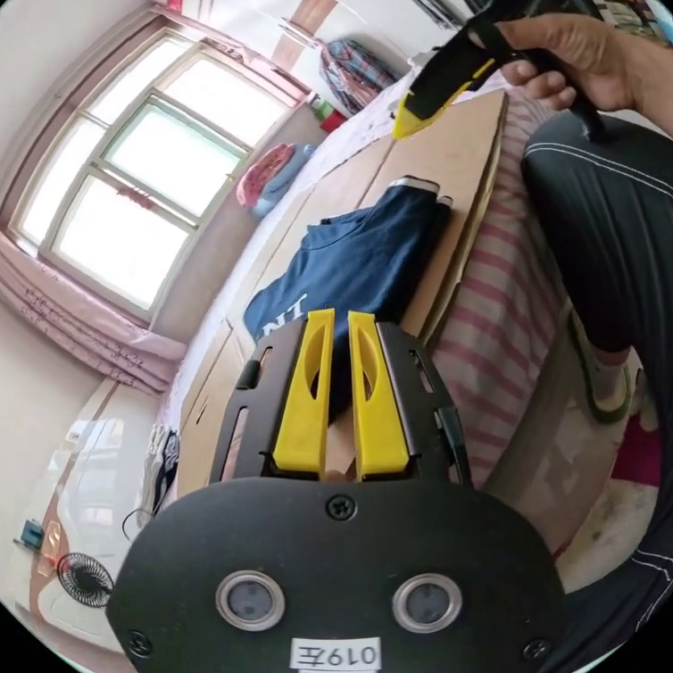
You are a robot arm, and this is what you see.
[request] please estimate depth for the point at (183,113)
Answer in cm.
[reply] I'd say 185 cm.
[request] From where this photo was taken, how far away is the point at (167,198)? Answer in cm.
[reply] That's 214 cm.
[request] For this photo, is the point at (243,238) or the point at (262,226) closer to the camera?
[reply] The point at (262,226), it seems.
[request] Find the depth of the point at (195,113). Answer in cm.
[reply] The depth is 190 cm.
